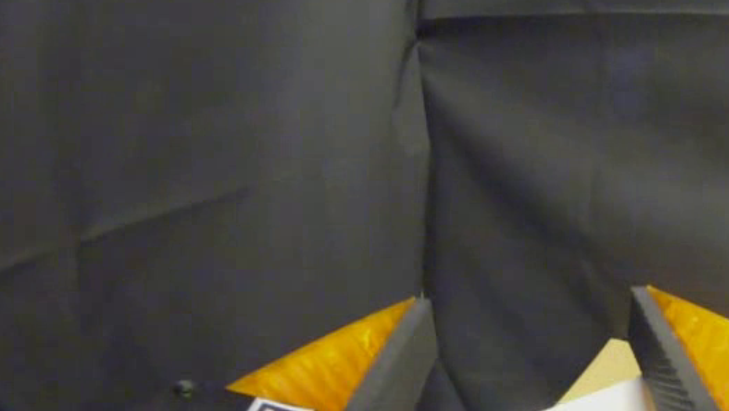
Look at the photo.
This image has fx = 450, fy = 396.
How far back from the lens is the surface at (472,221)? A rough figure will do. roughly 0.73 m
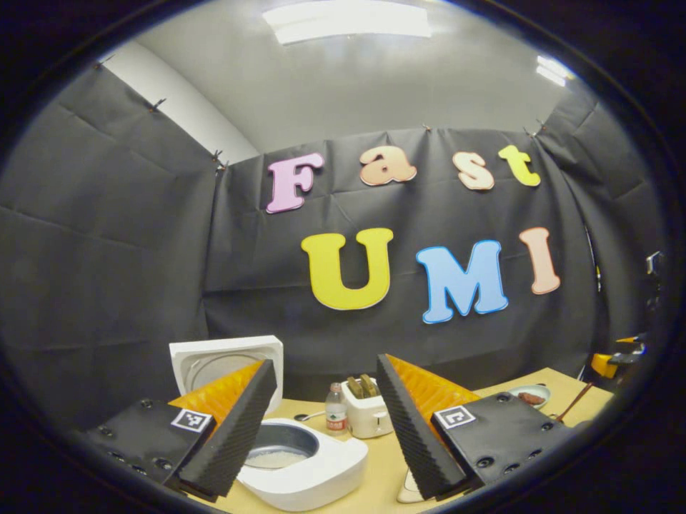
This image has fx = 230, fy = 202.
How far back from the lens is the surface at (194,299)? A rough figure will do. roughly 0.88 m
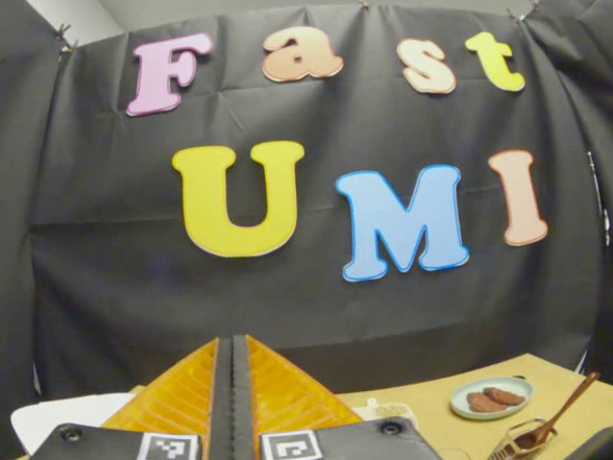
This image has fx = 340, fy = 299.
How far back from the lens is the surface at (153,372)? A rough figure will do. roughly 0.79 m
